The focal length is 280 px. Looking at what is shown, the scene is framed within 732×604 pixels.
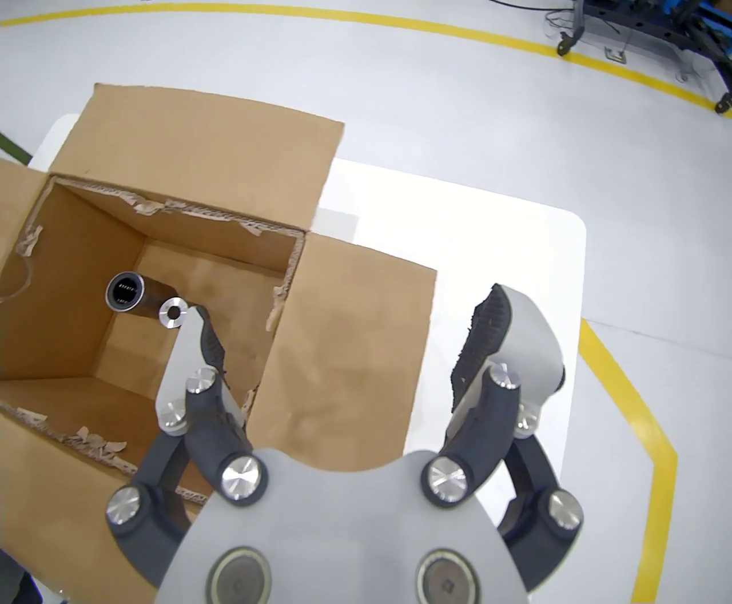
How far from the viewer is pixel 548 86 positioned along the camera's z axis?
1.276 m

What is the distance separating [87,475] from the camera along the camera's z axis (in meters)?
0.198

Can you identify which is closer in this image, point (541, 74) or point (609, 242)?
point (609, 242)

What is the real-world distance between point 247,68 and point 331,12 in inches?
24.29

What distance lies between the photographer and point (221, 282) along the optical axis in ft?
1.290

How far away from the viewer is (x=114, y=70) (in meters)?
1.426

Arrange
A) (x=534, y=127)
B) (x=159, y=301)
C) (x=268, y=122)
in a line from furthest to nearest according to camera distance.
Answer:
(x=534, y=127)
(x=159, y=301)
(x=268, y=122)

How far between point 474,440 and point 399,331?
15.5 centimetres

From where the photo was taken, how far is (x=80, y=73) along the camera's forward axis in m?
1.444

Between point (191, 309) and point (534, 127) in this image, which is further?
point (534, 127)

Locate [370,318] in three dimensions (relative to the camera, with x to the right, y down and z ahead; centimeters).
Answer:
(1.2, 2.2, 22.3)

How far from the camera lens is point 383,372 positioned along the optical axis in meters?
0.214

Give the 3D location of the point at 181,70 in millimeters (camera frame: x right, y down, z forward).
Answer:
(-937, -1201, 1389)

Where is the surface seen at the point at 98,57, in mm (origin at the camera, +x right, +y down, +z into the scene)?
(-1559, -1427, 1468)

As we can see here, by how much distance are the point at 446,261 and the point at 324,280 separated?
0.230 metres

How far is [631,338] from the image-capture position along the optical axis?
3.030 ft

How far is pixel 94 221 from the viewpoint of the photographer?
1.077 feet

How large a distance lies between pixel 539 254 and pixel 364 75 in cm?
141.6

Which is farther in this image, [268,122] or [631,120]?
[631,120]

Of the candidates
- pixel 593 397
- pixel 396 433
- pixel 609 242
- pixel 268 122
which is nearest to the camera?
pixel 396 433

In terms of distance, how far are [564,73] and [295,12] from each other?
5.041ft

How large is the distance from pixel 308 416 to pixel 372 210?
312mm

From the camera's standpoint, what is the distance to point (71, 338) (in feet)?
1.096
